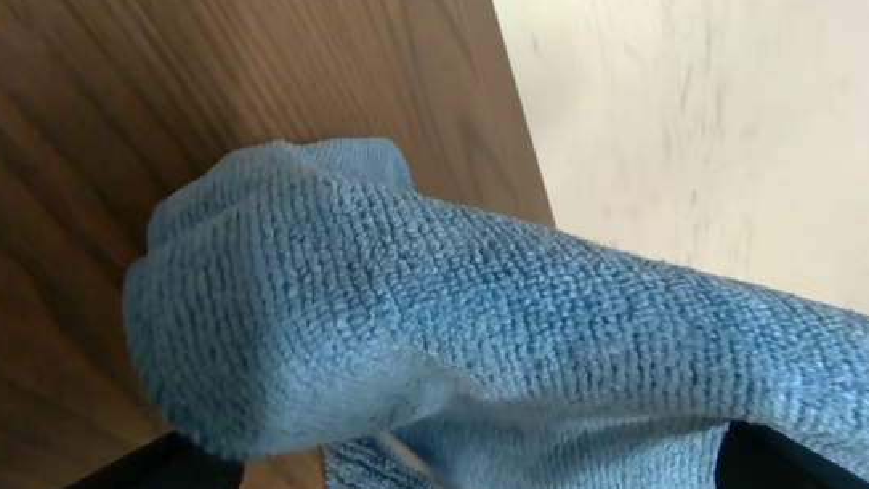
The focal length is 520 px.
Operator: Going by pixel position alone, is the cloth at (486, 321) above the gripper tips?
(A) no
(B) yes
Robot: (B) yes
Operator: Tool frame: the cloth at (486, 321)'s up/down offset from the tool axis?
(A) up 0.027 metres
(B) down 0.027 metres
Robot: (A) up 0.027 metres
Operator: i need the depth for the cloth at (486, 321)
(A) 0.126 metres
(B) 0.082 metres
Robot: (B) 0.082 metres
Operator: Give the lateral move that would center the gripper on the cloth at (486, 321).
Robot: Right 0.003 metres
